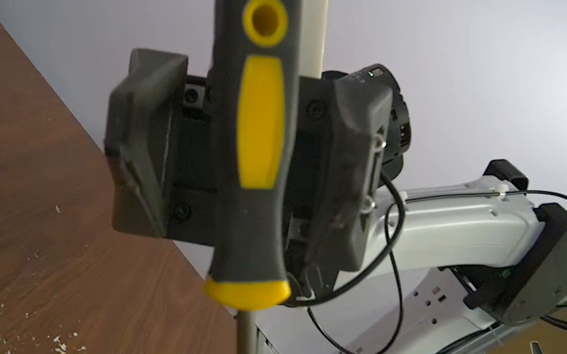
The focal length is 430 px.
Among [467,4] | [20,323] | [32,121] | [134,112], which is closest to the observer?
[134,112]

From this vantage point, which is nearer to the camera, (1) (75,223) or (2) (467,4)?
(1) (75,223)

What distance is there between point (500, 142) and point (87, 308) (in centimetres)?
66.1

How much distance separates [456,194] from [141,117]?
1.057ft

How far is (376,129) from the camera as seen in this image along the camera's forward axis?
0.398 feet

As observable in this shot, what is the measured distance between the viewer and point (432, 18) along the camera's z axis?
717 millimetres

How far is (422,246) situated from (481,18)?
1.599 ft

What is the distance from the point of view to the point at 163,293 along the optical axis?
577 millimetres

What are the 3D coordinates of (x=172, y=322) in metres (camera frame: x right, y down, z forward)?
(-0.151, 0.185, 0.551)

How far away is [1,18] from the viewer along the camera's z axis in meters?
0.706

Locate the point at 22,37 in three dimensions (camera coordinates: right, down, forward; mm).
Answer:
(-456, -225, 712)

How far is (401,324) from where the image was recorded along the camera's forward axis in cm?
47.8

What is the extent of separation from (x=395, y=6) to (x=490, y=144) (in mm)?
256

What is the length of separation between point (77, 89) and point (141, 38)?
144 millimetres

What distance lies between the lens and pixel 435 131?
741 mm

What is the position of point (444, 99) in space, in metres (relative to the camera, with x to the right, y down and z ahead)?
(0.252, -0.111, 0.734)

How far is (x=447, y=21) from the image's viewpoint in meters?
0.717

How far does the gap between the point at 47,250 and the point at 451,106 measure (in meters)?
0.628

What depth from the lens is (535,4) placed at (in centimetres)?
71.4

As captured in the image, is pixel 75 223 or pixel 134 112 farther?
pixel 75 223

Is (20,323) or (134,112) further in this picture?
(20,323)

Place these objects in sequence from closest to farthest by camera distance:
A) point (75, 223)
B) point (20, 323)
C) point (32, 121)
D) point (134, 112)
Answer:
1. point (134, 112)
2. point (20, 323)
3. point (75, 223)
4. point (32, 121)

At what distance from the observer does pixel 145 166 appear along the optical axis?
0.118 meters
